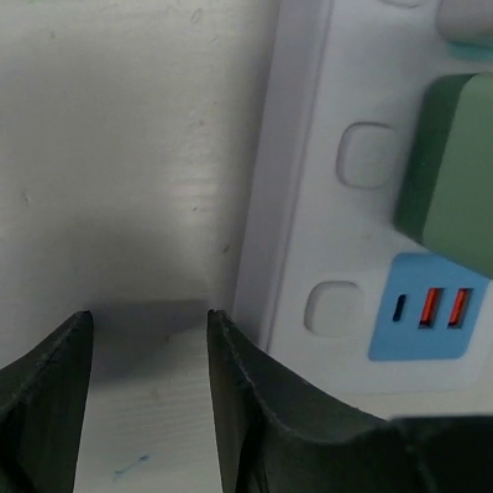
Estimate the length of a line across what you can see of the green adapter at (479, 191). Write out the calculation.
Physical span ≈ 4.2 cm
Edges: (479, 74), (479, 272)
Span in pixels = 272 − 74 = 198 px
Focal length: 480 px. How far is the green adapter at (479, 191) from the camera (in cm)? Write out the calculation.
Depth = focal length × physical span ÷ span in pixels = 480 × 4.2 ÷ 198 = 10.2 cm
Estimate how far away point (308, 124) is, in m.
0.114
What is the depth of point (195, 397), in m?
0.169
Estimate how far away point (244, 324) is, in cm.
14.4
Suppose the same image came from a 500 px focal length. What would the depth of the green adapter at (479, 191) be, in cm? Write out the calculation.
Depth = focal length × physical span ÷ span in pixels = 500 × 4.2 ÷ 198 = 10.6 cm
